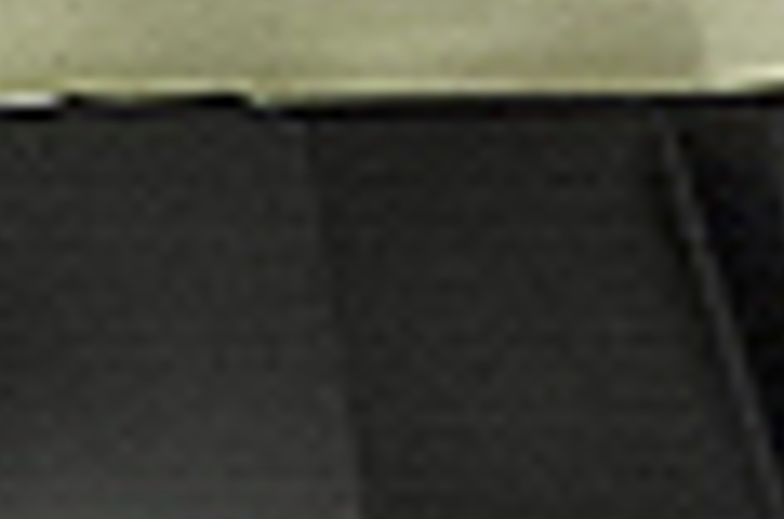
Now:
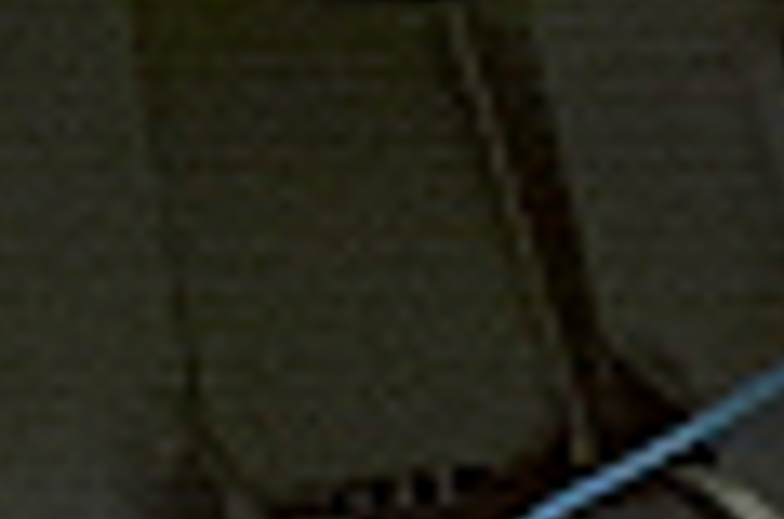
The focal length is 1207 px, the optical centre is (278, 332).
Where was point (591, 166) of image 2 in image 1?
out of view
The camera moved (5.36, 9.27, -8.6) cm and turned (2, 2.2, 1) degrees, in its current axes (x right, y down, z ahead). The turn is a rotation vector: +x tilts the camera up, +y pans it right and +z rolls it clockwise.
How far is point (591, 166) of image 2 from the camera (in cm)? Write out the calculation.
Same point in image 1: out of view, so can't triangulate
Depth ≈ 54.2 cm
